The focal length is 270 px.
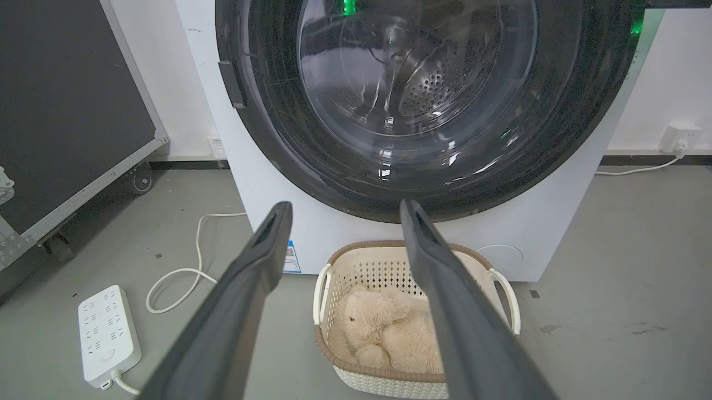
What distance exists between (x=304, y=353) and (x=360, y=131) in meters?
0.430

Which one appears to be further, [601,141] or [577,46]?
[601,141]

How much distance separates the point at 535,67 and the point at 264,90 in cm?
35.8

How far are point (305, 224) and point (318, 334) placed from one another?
8.44 inches

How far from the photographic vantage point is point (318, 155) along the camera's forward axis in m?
0.411

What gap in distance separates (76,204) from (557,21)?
1.167m

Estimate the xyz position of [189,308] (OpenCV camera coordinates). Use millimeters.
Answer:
(-375, 264, 613)

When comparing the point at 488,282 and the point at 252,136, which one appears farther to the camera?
the point at 488,282

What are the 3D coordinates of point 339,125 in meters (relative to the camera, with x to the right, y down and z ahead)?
(-0.025, -0.109, 0.442)

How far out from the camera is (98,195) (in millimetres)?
1048

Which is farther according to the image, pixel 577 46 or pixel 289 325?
pixel 289 325

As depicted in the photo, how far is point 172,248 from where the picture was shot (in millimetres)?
797

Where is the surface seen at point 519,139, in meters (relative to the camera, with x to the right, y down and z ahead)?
(0.221, -0.071, 0.360)

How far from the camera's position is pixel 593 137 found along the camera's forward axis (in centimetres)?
38.2

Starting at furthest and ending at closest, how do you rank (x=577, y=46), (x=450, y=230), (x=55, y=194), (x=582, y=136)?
(x=55, y=194) → (x=450, y=230) → (x=582, y=136) → (x=577, y=46)

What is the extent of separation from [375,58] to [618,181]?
3.305 ft

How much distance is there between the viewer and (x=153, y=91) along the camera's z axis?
3.301 ft

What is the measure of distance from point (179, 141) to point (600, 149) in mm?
1326

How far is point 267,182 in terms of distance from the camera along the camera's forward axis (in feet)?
1.599

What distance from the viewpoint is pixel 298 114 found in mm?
396

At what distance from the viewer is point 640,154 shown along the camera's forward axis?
92.1 cm

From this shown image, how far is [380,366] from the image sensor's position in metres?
0.415

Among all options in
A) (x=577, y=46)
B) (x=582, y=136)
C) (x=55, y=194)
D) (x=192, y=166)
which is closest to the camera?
(x=577, y=46)
